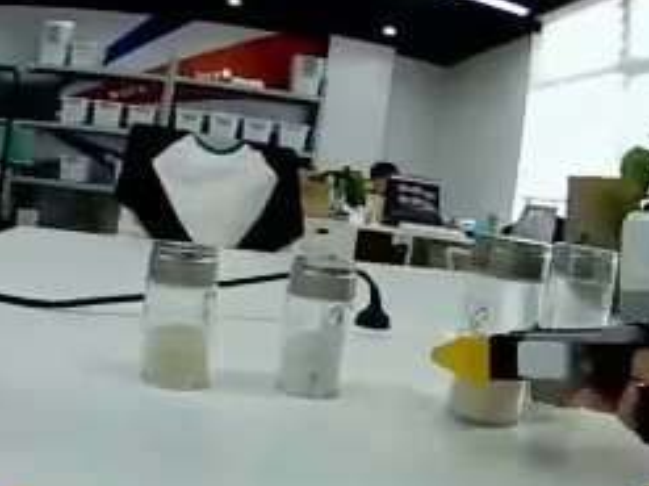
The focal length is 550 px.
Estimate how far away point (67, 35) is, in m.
4.376
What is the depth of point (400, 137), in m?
5.417
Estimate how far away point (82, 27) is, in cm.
472.5
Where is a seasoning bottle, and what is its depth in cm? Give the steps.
Pixel: (179, 269)
Opposite edges: (146, 313), (212, 318)
Size in pixels = sqrt((212 - 146)^2 + (318 - 313)^2) = 66 px
Real size: about 4.2 cm
Distance from the camera = focal length * real size / size in pixels = 550 * 4.2 / 66 = 35.0 cm
